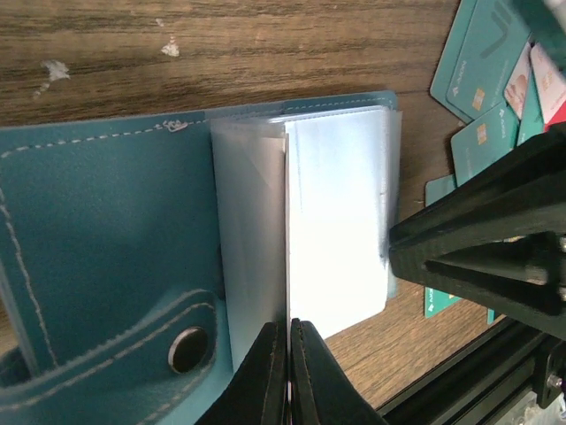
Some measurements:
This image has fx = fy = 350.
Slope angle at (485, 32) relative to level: 1 deg
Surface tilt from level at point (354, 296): 1 deg
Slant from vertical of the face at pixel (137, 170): 87 deg
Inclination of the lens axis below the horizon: 57 deg
